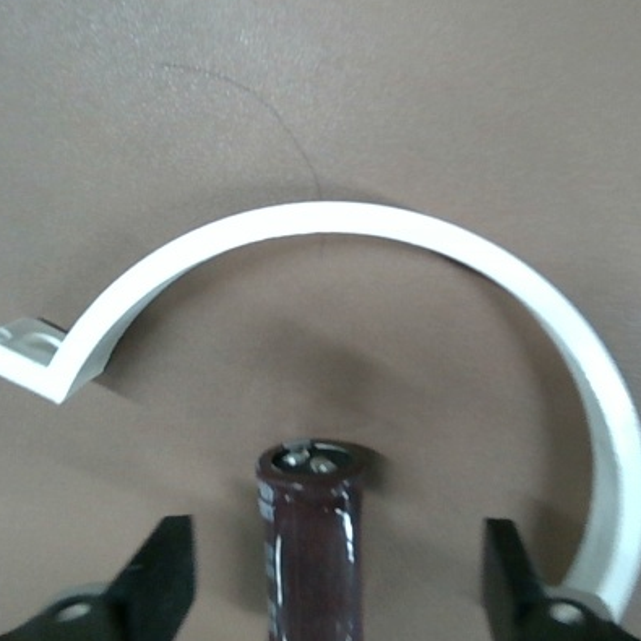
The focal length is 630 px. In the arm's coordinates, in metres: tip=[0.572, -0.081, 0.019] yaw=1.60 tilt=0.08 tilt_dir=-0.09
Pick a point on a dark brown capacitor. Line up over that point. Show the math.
Dark brown capacitor: at (312, 482)
Where the gripper would land: (338, 558)
Offset right in the picture ≈ -0.005 m
Offset up in the picture ≈ 0.022 m
Picture right, in the arm's axes = (cos(yaw), sin(yaw)) = (cos(1.60), sin(1.60)) = (-0.029, 1.000)
Picture up, in the arm's axes = (-sin(yaw), cos(yaw)) = (-1.000, -0.029)
Move = offset right × picture right + offset up × picture up = -0.005 × (-0.029, 1.000) + 0.022 × (-1.000, -0.029) = (-0.022, -0.006) m
Goal = tip + move = (0.572, -0.081) + (-0.022, -0.006) = (0.550, -0.087) m
Length of the move = √((-0.022)² + (-0.006)²) = 0.023 m
Lined up to begin with (within 0.02 m)? 0.023 ≥ 0.02, so no
